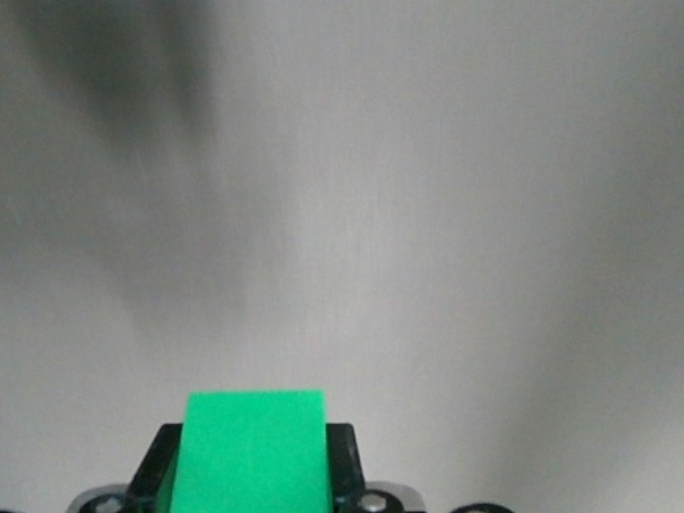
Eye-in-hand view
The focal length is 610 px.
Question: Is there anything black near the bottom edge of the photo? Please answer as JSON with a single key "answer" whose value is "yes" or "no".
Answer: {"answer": "yes"}

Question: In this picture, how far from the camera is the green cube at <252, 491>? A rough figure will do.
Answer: 13 centimetres

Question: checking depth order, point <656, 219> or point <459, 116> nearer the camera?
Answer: point <459, 116>

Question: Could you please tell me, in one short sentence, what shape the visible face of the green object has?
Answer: The visible face of the green object is roughly rectangular.

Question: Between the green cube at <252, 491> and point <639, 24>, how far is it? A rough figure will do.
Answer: 18 centimetres

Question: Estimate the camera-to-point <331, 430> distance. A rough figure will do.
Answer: 15 centimetres

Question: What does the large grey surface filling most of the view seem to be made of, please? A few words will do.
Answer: Brushed metal, by its look

